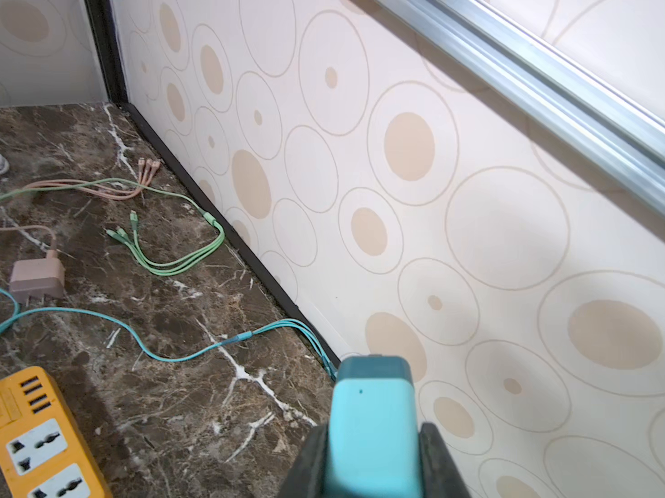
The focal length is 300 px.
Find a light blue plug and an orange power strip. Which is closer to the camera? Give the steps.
Light blue plug: pixel (372, 486), depth ≈ 7.4 cm
Orange power strip: pixel (55, 480), depth ≈ 27.9 cm
Depths: 7.4 < 27.9
Closer: light blue plug
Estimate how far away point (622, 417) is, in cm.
25.2
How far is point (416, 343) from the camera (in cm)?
38.8
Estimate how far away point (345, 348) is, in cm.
49.5
